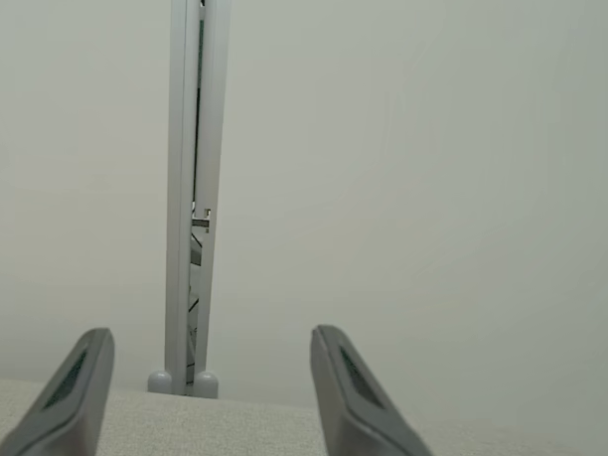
Q1. Tell me if the surface at column 356, row 88 is nearer to the camera than 32cm.
A: Yes
B: No
A1. B

Q2. Let me know the depth of the surface at column 48, row 269.
A: 65.9cm
B: 131.7cm
A2. A

Q3. What depth would a depth sensor at the camera report for the surface at column 377, row 174?
A: 68.9cm
B: 120.9cm
C: 39.3cm
A3. A

Q4. How far does the surface at column 2, row 204 lie from the point of view of this shot?
A: 63.0cm
B: 11.4cm
C: 35.7cm
D: 20.2cm
A4. A

Q5. Checking: how far is the surface at column 597, row 29 from my camera right now?
A: 317.9cm
B: 112.7cm
C: 189.3cm
D: 67.1cm
A5. D

Q6. what's the real distance the surface at column 2, row 204 to the surface at column 381, row 171
A: 26.0cm
B: 52.4cm
C: 12.9cm
A6. B

